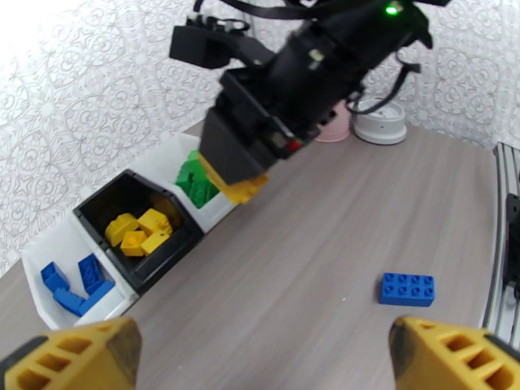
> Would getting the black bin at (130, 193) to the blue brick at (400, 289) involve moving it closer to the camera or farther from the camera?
closer
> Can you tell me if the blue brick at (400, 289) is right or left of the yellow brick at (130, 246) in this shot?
right
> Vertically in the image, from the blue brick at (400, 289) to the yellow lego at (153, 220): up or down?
up
